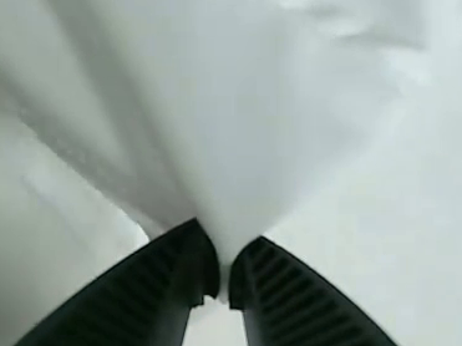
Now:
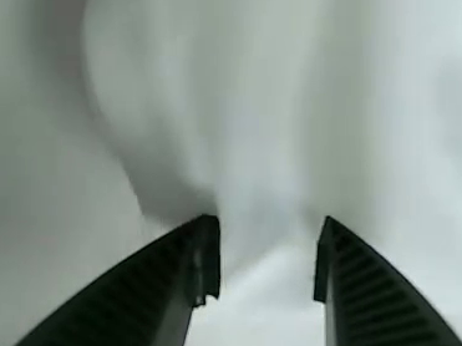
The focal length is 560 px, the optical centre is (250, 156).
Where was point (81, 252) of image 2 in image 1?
out of view
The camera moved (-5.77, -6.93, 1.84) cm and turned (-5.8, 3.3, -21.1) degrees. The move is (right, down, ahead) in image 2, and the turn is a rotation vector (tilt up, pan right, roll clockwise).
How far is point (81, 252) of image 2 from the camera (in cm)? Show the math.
In image 1: out of view, so can't triangulate
Estimated depth ≈ 13.9 cm
